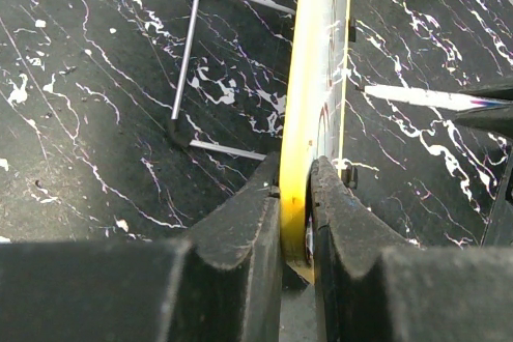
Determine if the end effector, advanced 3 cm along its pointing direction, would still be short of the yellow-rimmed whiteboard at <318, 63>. No.
